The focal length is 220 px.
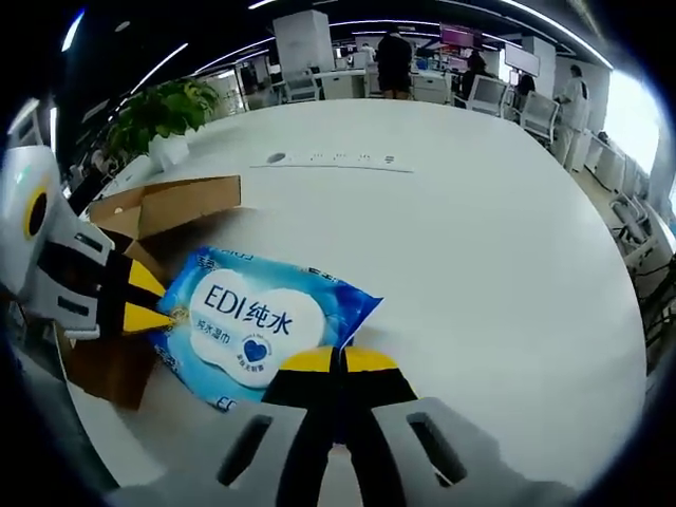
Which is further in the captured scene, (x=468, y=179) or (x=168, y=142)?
(x=168, y=142)

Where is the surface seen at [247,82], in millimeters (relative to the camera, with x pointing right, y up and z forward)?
(-2297, 4220, 4109)

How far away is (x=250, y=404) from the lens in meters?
0.053

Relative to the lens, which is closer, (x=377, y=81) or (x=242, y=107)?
(x=377, y=81)

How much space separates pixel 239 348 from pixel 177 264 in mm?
186

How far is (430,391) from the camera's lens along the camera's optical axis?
0.399ft

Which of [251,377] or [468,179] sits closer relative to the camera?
[251,377]

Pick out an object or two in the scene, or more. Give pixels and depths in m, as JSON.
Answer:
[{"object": "table", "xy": [507, 232], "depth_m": 0.206}, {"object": "box", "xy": [158, 206], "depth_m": 0.145}]

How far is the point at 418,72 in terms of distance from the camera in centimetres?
204.9

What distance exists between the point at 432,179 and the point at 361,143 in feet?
0.568

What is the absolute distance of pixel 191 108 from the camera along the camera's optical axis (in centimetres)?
43.0

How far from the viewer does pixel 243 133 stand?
0.587 metres

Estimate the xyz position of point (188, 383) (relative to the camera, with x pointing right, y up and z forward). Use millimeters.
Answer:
(-102, -92, 105)

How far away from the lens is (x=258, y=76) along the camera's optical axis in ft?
13.078

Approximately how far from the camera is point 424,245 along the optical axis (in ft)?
0.686

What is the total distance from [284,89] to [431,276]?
3.481m

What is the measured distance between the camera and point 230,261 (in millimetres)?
171

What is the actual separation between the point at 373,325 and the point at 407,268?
63mm
